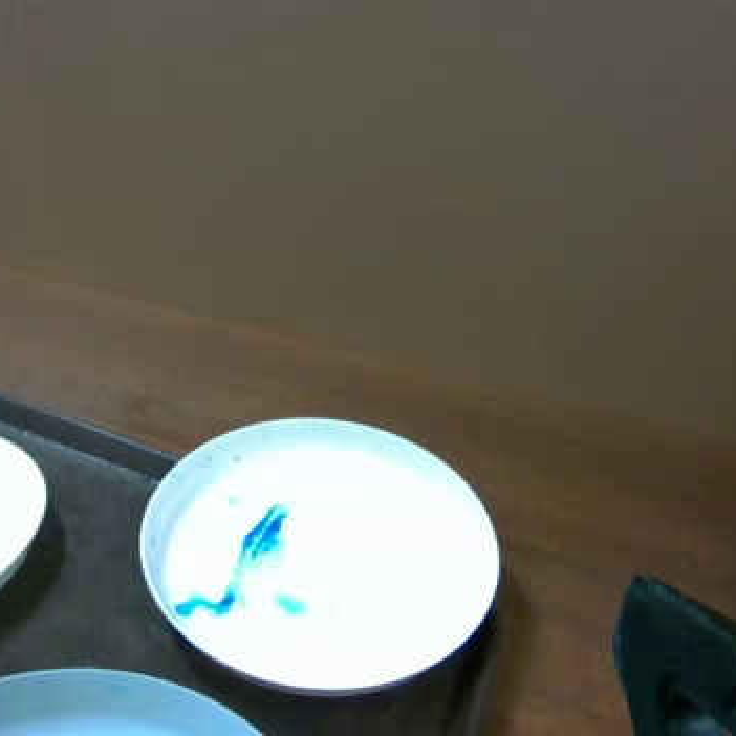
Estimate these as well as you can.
How far in front of the tool tip does the smeared plate at column 321, row 554 sit along the tool axis, ignoring sideways offset? No need to be exact.

22 cm

right shift needed to reach the smeared plate at column 321, row 554? Yes or no?

yes

